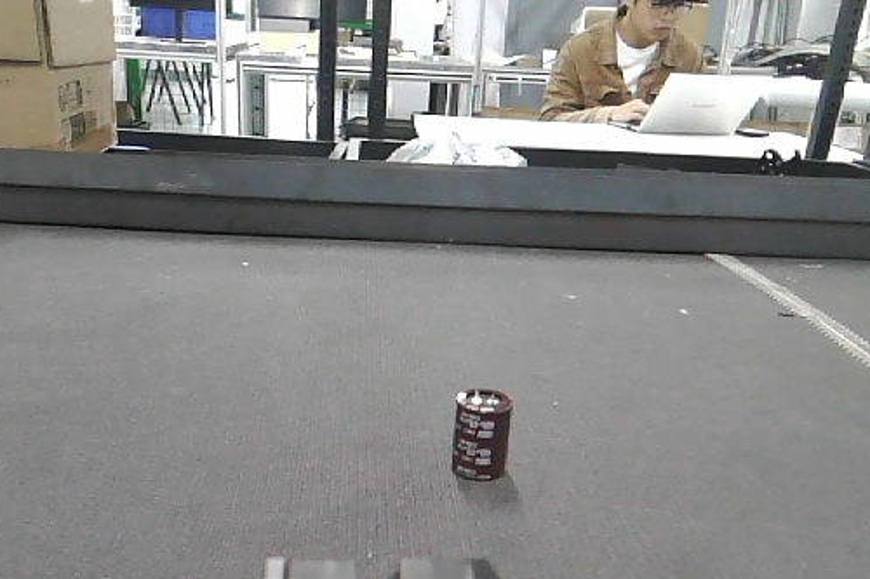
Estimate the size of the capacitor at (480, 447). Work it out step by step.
Real size ≈ 4.8 cm
Endpoints: (478, 481), (485, 391)
Size in pixels = sqrt((485 - 478)^2 + (481 - 391)^2) = 90 px
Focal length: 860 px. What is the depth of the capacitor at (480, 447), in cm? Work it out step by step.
Distance = focal length * real size / size in pixels = 860 * 4.8 / 90 = 45.9 cm
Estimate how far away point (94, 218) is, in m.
0.92
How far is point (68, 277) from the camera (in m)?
0.76
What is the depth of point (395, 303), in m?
0.73
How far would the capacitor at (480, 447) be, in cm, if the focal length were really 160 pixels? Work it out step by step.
Distance = focal length * real size / size in pixels = 160 * 4.8 / 90 = 8.5 cm
